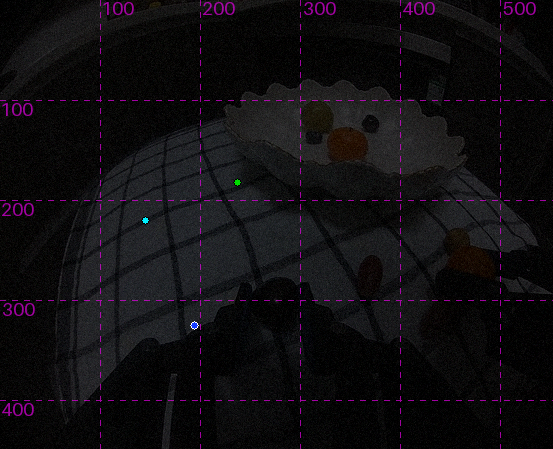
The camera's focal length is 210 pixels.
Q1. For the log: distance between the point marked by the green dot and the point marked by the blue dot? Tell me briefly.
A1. Roughly 15.4 cm in a straight line.

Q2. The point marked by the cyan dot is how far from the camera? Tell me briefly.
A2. 19.6 cm or so.

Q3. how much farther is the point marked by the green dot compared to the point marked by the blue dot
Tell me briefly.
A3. Depth difference is 9.7 cm.

